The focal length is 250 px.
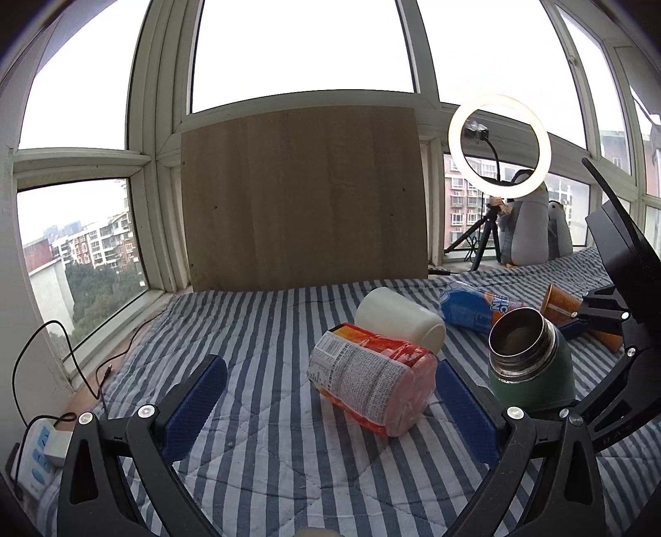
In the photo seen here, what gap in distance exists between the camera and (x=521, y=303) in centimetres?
27.2

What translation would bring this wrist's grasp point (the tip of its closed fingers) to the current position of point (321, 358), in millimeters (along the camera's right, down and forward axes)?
(-9, 35, 93)

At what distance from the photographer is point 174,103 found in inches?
17.48

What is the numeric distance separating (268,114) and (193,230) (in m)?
0.313

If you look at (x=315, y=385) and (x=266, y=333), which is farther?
(x=266, y=333)

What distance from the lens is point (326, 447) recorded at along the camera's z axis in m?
0.190

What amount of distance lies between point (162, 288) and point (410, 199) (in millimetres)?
671

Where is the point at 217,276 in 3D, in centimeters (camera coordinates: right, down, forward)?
(-26.2, -1.2, 54.6)

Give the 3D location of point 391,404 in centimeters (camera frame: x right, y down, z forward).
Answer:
(4.4, 9.0, 16.7)

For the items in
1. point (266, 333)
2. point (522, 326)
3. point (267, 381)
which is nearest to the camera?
point (522, 326)

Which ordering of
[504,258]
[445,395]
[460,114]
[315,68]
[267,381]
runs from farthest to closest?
[504,258]
[315,68]
[460,114]
[267,381]
[445,395]

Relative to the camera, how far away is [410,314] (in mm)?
274

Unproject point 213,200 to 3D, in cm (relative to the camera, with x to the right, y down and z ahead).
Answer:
(-26.4, -18.1, 50.4)

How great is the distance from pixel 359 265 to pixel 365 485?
447 mm

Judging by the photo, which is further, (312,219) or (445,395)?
(312,219)

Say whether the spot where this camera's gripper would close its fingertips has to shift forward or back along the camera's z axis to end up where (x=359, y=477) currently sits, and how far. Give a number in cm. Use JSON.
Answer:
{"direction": "forward", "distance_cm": 2.9}

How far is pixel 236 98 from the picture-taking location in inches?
19.03

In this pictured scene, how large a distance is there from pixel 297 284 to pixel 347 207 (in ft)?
0.657

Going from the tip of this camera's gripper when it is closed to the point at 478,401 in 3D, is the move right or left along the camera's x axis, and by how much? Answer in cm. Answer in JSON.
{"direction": "right", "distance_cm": 5.1}

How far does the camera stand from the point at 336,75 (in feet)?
1.568

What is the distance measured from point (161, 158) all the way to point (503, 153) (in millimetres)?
919

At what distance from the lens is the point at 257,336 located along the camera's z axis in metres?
0.372

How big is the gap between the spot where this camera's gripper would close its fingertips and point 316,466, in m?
0.129

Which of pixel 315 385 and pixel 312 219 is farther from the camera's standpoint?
pixel 312 219

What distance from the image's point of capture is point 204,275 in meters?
0.545

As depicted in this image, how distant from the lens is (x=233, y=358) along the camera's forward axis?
32.2cm

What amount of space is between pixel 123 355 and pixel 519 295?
0.758 meters
